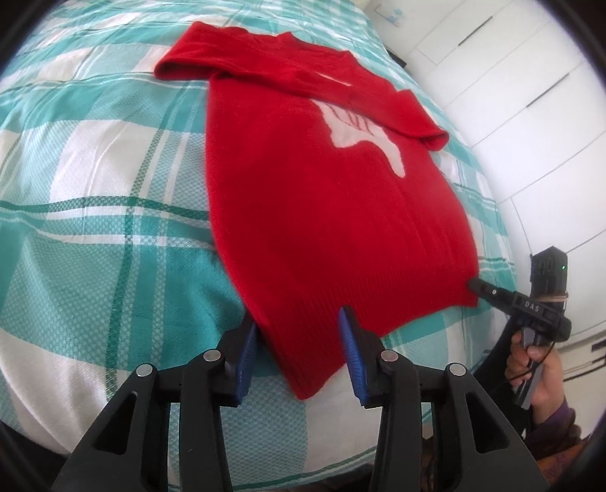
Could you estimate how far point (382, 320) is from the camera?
Its depth is about 15.5 cm.

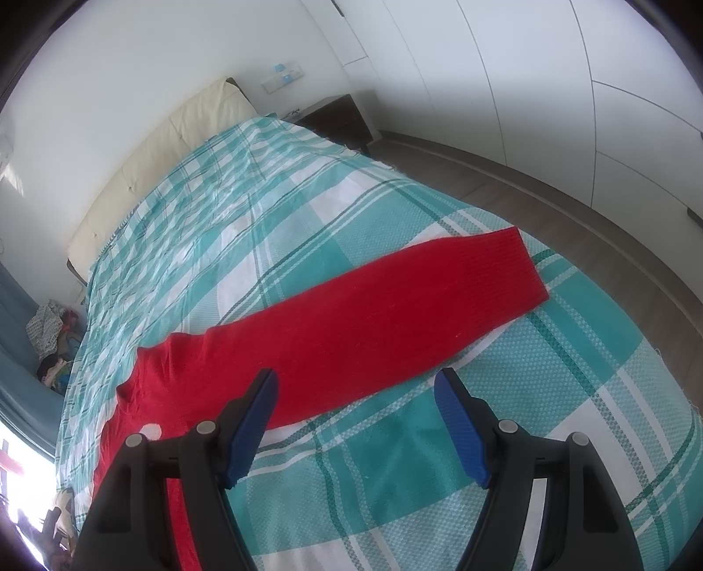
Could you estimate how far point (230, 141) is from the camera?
Its depth is about 107.2 cm.

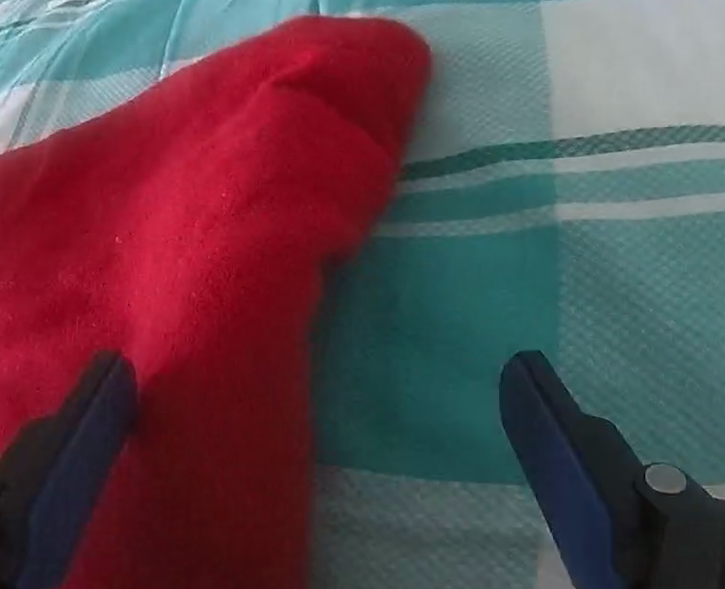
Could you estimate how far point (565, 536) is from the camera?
Its depth is about 8.6 cm.

